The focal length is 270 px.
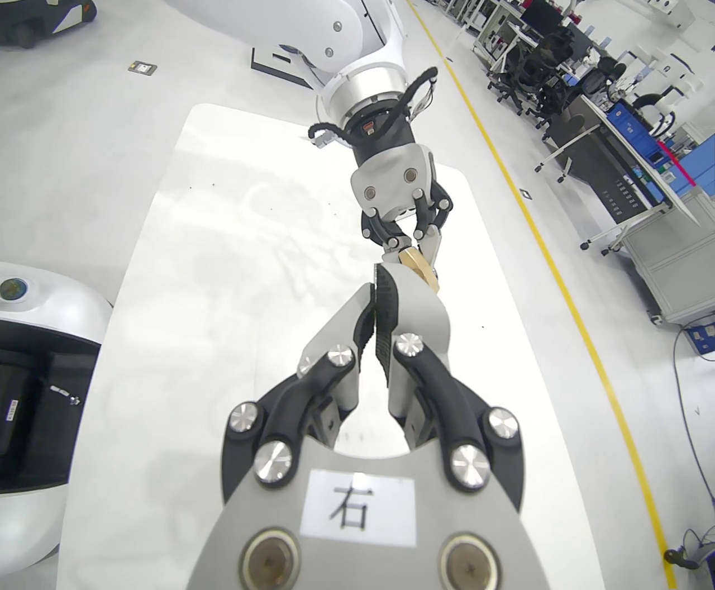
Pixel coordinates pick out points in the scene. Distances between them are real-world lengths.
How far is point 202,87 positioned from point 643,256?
12.674ft

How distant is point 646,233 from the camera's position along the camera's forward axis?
2.321 m

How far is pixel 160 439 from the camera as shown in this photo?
23.6cm

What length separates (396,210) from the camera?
23.2cm

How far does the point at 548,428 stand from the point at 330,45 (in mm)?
544

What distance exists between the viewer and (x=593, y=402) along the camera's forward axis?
1443 mm

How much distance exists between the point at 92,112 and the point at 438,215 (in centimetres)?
195.0

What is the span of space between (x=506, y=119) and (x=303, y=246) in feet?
13.400

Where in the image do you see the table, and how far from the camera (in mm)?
(223, 224), 371 mm

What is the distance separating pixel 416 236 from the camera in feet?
0.744

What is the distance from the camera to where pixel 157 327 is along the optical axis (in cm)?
28.2

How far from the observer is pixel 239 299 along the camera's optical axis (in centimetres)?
32.7

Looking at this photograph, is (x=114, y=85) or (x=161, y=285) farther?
(x=114, y=85)

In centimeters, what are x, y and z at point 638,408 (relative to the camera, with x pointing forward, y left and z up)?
(156.3, -177.6, -81.7)

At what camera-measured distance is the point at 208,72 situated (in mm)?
1650

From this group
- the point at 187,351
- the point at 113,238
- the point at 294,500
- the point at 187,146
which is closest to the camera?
the point at 294,500

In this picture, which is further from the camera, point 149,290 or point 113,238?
point 113,238

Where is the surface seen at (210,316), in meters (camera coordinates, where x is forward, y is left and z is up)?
(0.306, 0.180, -0.041)
